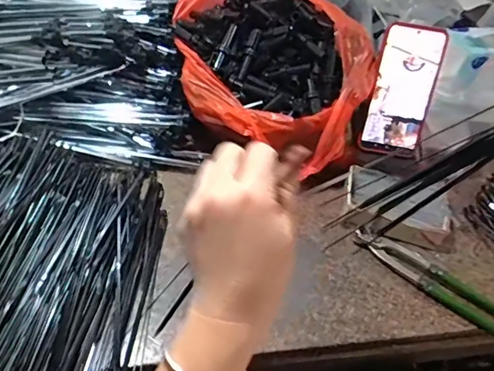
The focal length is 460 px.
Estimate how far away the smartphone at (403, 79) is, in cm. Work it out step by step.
Opposite edges: (417, 24), (385, 153)
Actual size across the view ≈ 17.1 cm
Size in the image = sqrt((417 - 385)^2 + (153 - 24)^2) = 133 px
Depth = focal length * actual size / size in the image = 460 * 17.1 / 133 = 59.1 cm
